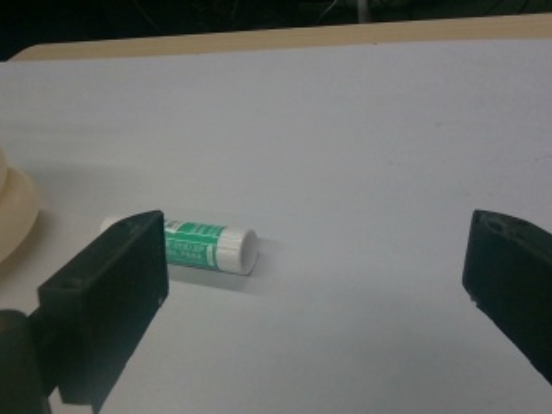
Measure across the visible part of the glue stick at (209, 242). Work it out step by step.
True size ~ 2.4 cm
Opposite edges: (206, 267), (212, 224)
Size in the image = sqrt((212 - 206)**2 + (267 - 224)**2) = 43 px
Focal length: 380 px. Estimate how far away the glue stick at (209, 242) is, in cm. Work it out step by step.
Depth = focal length * true size / size in the image = 380 * 2.4 / 43 = 21.2 cm
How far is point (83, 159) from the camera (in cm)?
32.8
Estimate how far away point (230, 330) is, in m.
0.194
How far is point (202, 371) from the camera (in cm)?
18.2
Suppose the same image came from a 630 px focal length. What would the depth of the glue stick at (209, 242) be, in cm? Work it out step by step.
Depth = focal length * true size / size in the image = 630 * 2.4 / 43 = 35.2 cm
